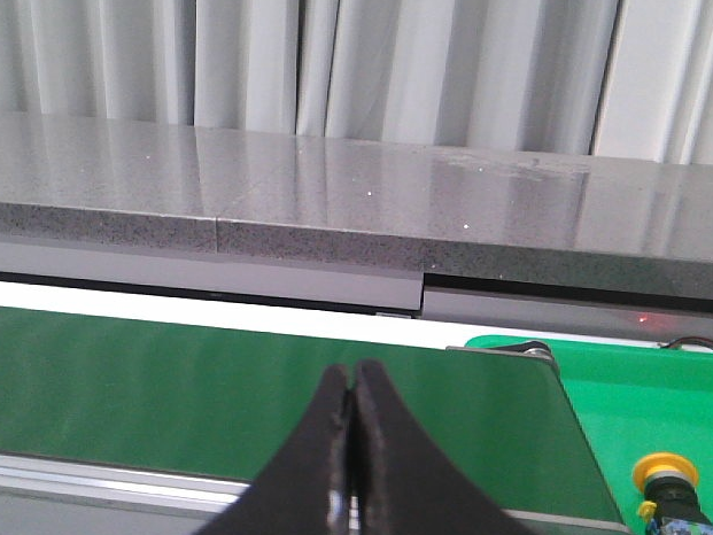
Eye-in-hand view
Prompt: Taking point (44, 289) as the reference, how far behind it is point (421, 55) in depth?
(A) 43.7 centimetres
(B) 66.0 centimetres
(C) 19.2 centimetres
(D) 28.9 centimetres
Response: A

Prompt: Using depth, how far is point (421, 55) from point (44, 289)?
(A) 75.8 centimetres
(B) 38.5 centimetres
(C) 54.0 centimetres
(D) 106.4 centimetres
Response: A

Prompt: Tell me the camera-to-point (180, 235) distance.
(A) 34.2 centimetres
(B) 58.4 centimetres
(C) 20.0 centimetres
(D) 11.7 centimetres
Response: B

